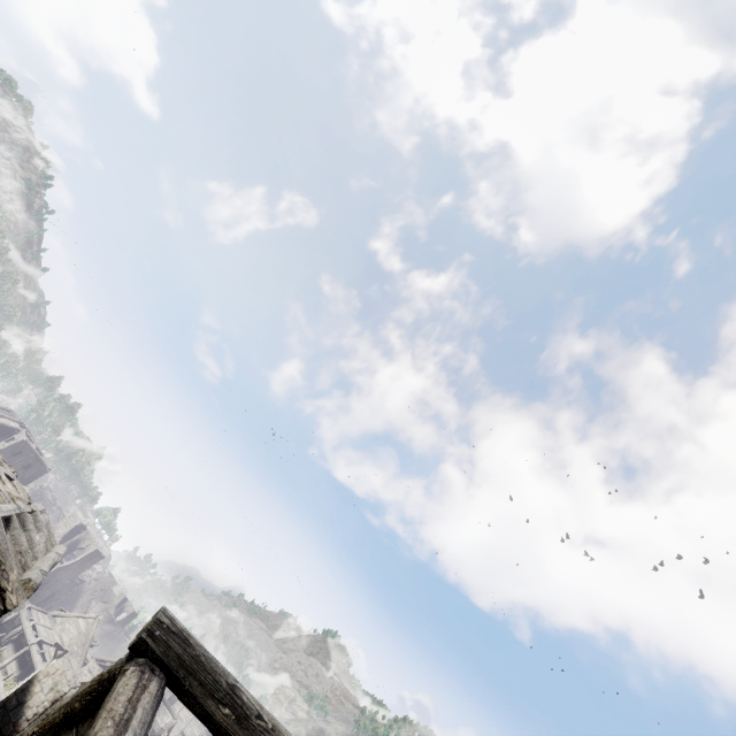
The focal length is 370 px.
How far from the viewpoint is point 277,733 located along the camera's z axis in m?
3.96

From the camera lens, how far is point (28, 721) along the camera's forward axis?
13430mm

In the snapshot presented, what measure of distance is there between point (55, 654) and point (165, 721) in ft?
127

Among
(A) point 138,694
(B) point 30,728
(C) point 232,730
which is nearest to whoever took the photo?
(A) point 138,694

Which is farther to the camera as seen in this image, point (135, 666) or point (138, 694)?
point (135, 666)

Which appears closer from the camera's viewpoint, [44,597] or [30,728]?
[30,728]

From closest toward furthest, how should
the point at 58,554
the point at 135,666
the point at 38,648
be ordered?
the point at 135,666 → the point at 58,554 → the point at 38,648

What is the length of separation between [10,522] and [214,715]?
38.8 feet

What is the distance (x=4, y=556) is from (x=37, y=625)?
3664 centimetres

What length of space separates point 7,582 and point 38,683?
903cm

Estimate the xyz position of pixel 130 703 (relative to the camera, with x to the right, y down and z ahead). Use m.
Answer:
(-2.05, 2.89, 3.18)

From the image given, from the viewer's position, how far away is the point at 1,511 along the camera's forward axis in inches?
399

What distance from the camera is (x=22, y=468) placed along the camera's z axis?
147 ft

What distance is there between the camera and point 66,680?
564 inches

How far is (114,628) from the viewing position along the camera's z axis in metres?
76.1

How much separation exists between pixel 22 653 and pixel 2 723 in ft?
86.4

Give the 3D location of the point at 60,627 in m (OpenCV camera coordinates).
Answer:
(-29.26, 24.66, 35.00)

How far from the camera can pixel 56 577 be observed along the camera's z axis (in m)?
50.5

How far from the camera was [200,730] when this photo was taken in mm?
56875

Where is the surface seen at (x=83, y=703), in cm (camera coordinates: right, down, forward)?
(-292, 344, 378)

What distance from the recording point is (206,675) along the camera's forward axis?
383 centimetres

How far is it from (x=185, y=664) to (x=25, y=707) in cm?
1742

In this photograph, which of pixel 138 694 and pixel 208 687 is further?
pixel 208 687
